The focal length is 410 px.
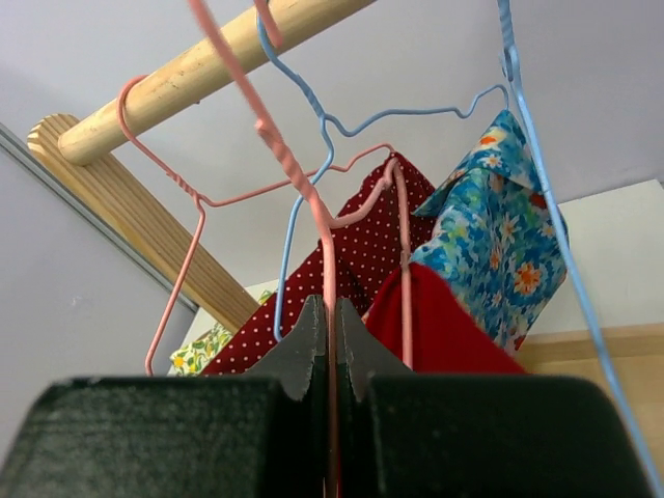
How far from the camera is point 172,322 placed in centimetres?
113.4

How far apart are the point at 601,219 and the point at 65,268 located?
110.3 centimetres

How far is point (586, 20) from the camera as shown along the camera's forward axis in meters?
0.56

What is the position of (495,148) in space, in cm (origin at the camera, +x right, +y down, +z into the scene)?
(14.6, -9.6, 37.0)

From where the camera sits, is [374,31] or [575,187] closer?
[374,31]

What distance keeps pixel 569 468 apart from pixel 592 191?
0.86m

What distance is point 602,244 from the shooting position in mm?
661

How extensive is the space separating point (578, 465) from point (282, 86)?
73.4 centimetres

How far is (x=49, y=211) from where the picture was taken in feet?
3.00

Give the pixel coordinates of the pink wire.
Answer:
[311,196]

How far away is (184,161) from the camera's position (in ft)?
2.75

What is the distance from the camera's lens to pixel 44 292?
0.87 meters

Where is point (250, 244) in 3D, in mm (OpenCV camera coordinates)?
(-209, -22, 992)

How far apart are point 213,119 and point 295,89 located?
17.6 cm

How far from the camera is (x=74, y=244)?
94.8 centimetres

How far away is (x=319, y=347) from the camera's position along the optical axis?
0.10 meters

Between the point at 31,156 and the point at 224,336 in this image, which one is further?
the point at 31,156

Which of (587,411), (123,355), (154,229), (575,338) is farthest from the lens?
(123,355)
